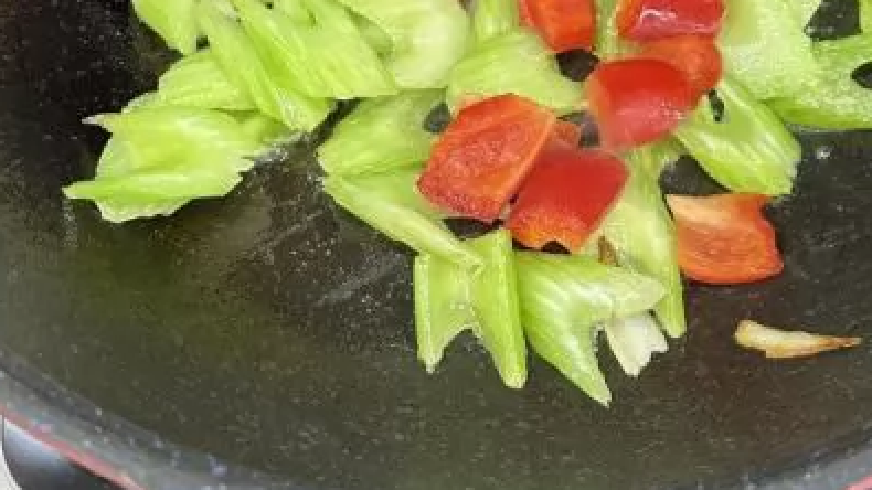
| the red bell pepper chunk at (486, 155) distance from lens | 18.2 inches |
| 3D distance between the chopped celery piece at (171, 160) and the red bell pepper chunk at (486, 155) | 2.6 inches |
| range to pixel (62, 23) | 19.3 inches |
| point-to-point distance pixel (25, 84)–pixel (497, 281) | 4.3 inches |
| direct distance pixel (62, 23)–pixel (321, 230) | 2.9 inches |
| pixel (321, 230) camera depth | 18.9 inches |
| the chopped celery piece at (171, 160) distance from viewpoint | 18.5 inches |
